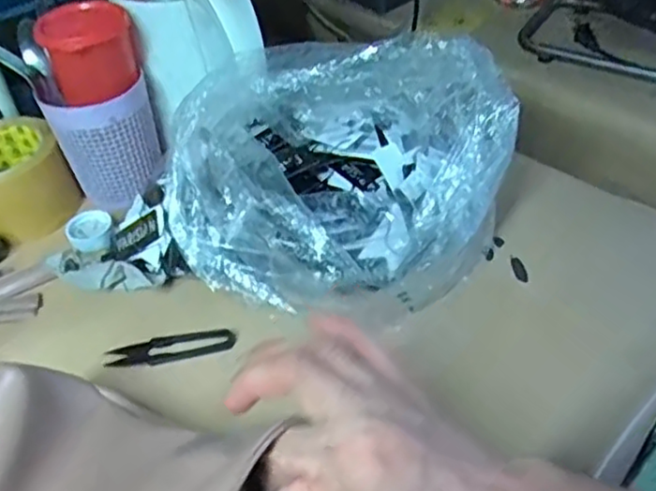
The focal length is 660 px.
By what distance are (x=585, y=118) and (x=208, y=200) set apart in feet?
1.60

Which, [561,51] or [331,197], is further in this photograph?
[561,51]

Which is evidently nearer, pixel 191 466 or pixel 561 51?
pixel 191 466

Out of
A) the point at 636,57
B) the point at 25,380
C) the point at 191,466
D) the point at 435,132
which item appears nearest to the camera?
the point at 191,466

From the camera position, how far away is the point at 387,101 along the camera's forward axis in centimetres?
57.2

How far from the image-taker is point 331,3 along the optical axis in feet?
3.29

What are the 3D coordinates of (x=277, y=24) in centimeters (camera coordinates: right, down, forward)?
(-8.2, -36.0, 108.0)

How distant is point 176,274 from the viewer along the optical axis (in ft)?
1.84

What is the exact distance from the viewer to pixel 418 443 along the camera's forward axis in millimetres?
282

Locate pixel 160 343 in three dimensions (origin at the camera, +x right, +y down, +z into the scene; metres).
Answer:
(-0.132, 0.077, 0.522)

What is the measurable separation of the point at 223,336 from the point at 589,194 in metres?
0.37

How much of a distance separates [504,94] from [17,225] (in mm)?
458

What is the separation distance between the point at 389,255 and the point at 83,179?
0.31m

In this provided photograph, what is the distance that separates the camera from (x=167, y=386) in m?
0.49

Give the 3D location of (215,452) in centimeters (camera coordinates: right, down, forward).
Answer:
(-5.5, 10.1, 32.2)

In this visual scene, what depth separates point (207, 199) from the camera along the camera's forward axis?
50.9 cm

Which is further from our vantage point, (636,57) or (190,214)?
(636,57)

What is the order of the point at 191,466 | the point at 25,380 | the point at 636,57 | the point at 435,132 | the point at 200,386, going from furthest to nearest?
the point at 636,57 > the point at 435,132 > the point at 200,386 > the point at 25,380 > the point at 191,466

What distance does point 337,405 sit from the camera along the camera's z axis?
11.41 inches

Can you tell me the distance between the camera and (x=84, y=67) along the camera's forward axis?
0.56 meters

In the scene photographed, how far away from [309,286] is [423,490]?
0.26 metres

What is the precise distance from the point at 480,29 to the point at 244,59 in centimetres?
44.4

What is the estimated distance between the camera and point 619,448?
0.49m
